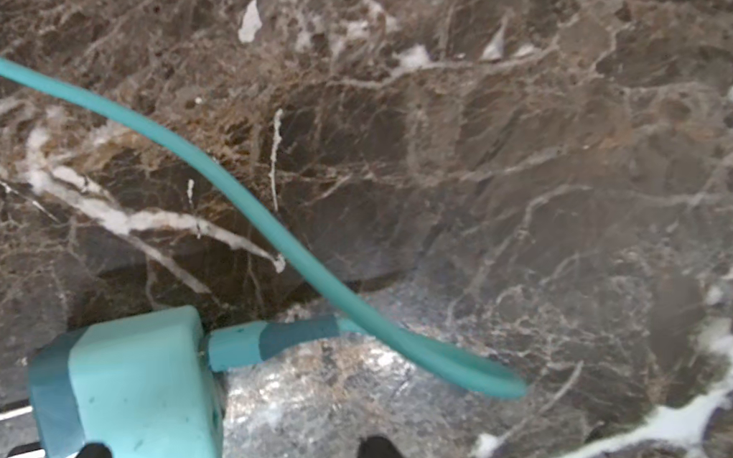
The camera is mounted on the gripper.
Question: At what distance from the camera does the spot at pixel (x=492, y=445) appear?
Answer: The depth of the spot at pixel (x=492, y=445) is 16.8 centimetres.

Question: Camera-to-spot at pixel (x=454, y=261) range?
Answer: From where the picture was taken, the spot at pixel (x=454, y=261) is about 15.7 centimetres away.

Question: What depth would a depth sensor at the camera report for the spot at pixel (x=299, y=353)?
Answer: The camera is separated from the spot at pixel (x=299, y=353) by 15.1 centimetres.

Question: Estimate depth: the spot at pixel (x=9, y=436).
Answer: The image puts the spot at pixel (x=9, y=436) at a depth of 13.3 centimetres.

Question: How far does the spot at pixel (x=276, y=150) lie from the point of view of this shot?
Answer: Relative to the camera, the spot at pixel (x=276, y=150) sits at a depth of 14.0 centimetres.

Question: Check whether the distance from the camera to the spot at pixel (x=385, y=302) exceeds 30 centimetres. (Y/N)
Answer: N.

